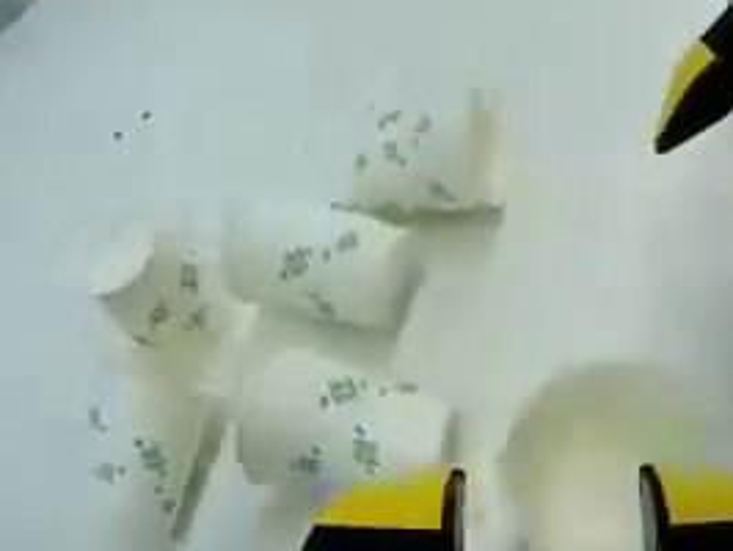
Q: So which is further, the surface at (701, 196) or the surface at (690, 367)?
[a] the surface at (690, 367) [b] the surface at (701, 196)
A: [b] the surface at (701, 196)
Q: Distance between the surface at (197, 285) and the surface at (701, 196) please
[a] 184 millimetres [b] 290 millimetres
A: [b] 290 millimetres
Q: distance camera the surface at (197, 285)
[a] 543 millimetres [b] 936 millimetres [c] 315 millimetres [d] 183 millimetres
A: [c] 315 millimetres
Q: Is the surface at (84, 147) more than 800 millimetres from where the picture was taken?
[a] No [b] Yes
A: [a] No
